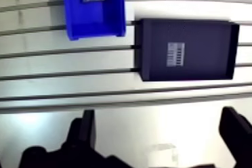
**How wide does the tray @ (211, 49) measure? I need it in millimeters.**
129 mm wide.

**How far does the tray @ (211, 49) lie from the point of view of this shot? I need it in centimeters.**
53.2 cm from the camera.

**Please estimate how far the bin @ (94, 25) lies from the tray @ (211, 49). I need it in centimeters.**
Approximately 25.4 cm.

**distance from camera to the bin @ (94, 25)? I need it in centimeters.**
Somewhere near 49.6 cm.

